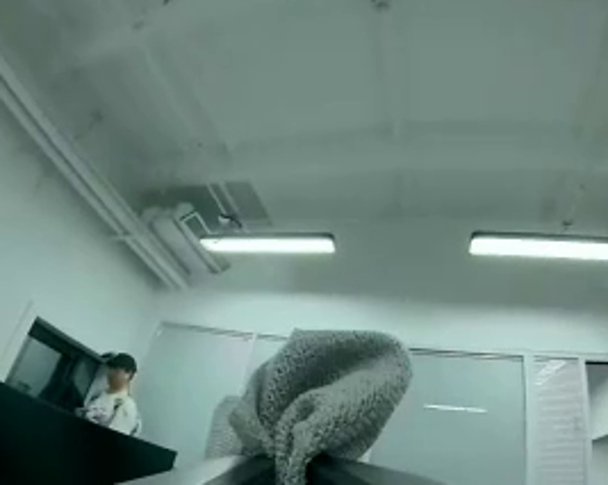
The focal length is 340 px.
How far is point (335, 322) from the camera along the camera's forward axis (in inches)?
117.66

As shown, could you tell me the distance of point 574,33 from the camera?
5.579 feet

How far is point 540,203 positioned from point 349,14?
2.256m

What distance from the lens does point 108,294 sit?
3.081m

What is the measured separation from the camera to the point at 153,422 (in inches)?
108.48

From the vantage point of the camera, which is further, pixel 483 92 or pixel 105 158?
pixel 105 158

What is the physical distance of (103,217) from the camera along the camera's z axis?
277.8 centimetres

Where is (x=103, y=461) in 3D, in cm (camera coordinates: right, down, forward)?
(-46.2, 48.9, 61.9)

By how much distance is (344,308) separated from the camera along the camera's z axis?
305.5 cm

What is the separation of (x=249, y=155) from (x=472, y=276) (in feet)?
7.427

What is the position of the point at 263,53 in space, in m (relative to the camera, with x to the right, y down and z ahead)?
(-0.280, -1.343, 2.322)

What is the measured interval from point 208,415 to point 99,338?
1.331m

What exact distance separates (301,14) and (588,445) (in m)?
3.536

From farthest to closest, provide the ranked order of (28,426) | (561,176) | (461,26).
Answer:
(561,176) > (461,26) > (28,426)

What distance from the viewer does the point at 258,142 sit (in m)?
2.981

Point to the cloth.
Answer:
[322,385]

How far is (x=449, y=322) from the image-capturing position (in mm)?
2714

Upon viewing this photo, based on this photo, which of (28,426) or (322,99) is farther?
(322,99)
